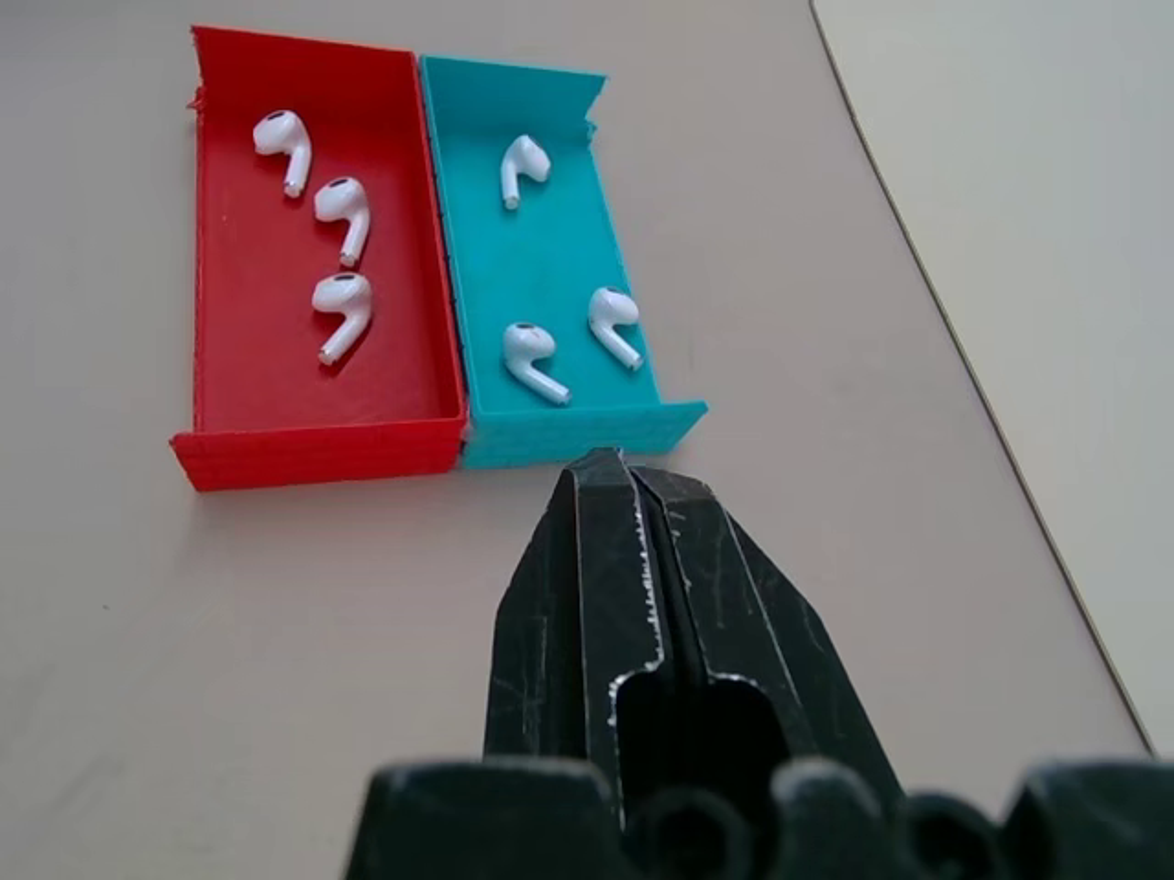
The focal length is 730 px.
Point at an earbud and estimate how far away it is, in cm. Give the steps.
Pixel: (279, 132)
Edge pixels: (267, 117), (307, 178)
Size in the image = √((307 − 267)² + (178 − 117)²) = 73 px
True size ≈ 2.4 cm
Depth = focal length × true size ÷ size in the image = 730 × 2.4 ÷ 73 = 24.0 cm
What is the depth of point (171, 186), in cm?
24.0
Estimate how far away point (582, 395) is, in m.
0.247
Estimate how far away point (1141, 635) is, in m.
0.261
